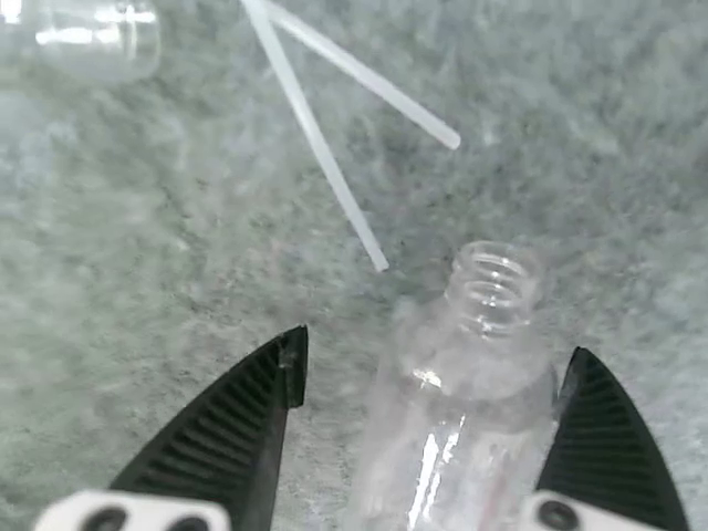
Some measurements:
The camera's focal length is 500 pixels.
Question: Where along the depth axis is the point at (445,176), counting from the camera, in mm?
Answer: About 121 millimeters

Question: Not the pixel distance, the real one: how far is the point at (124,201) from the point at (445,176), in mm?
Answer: About 83 millimeters

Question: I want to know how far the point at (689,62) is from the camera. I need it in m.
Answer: About 0.107 meters

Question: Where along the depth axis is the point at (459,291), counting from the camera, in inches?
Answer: About 5.3 inches

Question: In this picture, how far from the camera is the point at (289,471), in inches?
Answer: About 6.7 inches

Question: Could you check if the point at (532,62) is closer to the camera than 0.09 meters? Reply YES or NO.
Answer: NO

